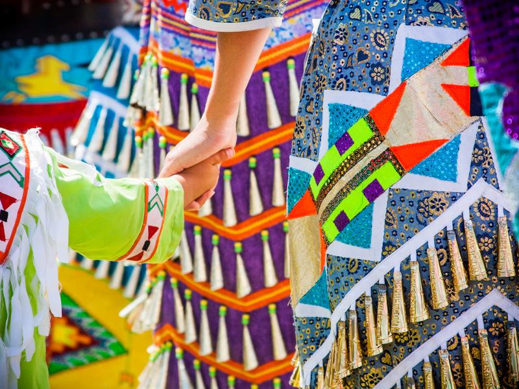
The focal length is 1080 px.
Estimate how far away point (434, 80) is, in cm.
140.1
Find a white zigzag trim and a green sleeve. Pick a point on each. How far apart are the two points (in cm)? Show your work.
White zigzag trim: at (402, 256), depth ≈ 141.2 cm
Green sleeve: at (117, 212), depth ≈ 170.5 cm
Offset across the image ≈ 41.6 cm
Depth offset = 170.5 − 141.2 = 29.3 cm
Straight-line distance = √(offset across the image² + depth offset²) = √(41.6² + 29.3²) = 50.9 cm
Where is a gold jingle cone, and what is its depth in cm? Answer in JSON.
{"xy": [417, 295], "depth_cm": 139.9}
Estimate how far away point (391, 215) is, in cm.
141.5
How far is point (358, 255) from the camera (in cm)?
143.8
